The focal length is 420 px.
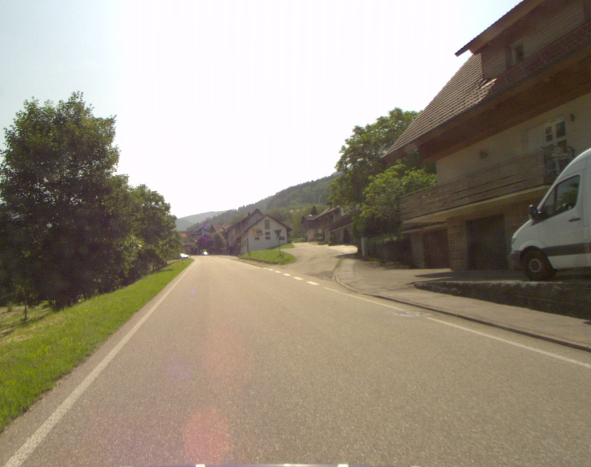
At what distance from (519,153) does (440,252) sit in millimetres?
10257

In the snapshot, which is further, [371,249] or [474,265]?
[371,249]

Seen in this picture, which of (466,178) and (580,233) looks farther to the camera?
(466,178)

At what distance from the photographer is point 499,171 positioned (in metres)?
15.5

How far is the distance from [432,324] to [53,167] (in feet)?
53.4

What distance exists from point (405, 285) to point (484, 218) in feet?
13.4

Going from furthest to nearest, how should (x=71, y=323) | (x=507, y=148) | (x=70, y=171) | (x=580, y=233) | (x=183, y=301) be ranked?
(x=70, y=171), (x=507, y=148), (x=183, y=301), (x=580, y=233), (x=71, y=323)

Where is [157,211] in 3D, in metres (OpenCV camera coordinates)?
(-11.68, -1.85, 33.55)

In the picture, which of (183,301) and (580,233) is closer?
(580,233)

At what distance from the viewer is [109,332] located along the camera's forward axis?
26.2 feet

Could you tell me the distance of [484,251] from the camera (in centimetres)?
1834

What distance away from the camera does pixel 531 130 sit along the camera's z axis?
16.0m

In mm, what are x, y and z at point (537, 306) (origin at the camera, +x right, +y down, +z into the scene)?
(4760, 1538, 9982)

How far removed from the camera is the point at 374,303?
535 inches

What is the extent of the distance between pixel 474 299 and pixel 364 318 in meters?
3.19

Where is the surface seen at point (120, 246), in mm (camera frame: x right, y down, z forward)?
(-9719, 682, 21675)

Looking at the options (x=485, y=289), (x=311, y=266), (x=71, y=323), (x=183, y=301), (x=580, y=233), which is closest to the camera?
(x=71, y=323)

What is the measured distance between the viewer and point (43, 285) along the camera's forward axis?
1594 centimetres

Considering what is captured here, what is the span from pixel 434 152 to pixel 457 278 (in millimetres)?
5606

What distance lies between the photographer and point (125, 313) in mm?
10640

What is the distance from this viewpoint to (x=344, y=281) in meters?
20.4

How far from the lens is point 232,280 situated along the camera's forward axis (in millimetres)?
23223

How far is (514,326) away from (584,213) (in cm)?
247
